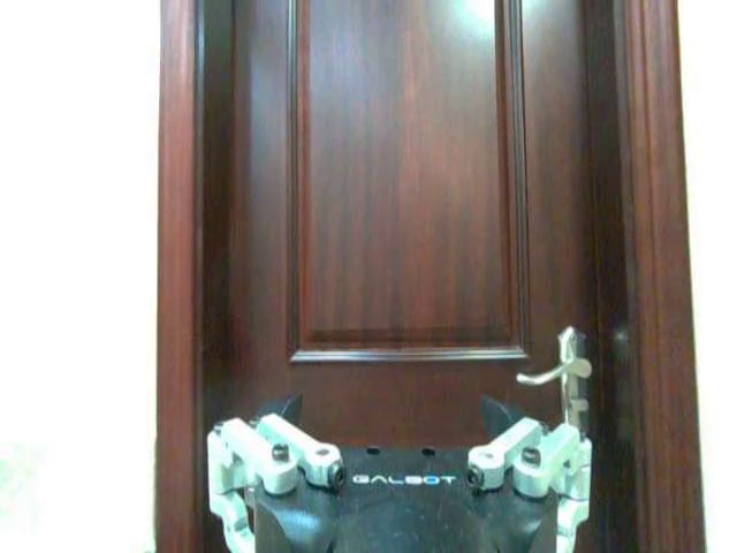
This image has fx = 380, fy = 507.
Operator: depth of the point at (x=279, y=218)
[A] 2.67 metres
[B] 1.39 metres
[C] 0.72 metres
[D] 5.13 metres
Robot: [C] 0.72 metres
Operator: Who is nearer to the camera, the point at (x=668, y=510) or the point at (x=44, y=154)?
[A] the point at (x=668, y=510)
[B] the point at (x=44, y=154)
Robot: [A] the point at (x=668, y=510)
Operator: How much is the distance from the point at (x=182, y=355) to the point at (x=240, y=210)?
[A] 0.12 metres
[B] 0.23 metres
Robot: [B] 0.23 metres
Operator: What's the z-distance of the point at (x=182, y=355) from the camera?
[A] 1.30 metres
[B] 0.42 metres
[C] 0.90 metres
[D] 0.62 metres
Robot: [D] 0.62 metres
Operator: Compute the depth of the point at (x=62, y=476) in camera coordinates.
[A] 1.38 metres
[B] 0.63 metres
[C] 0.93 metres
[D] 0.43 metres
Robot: [B] 0.63 metres
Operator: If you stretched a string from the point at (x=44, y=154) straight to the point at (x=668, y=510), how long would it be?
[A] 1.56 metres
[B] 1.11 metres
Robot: [B] 1.11 metres
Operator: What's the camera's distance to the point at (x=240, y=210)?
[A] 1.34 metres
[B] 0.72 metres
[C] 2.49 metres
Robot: [B] 0.72 metres
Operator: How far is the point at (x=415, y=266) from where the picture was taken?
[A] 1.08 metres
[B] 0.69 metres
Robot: [B] 0.69 metres
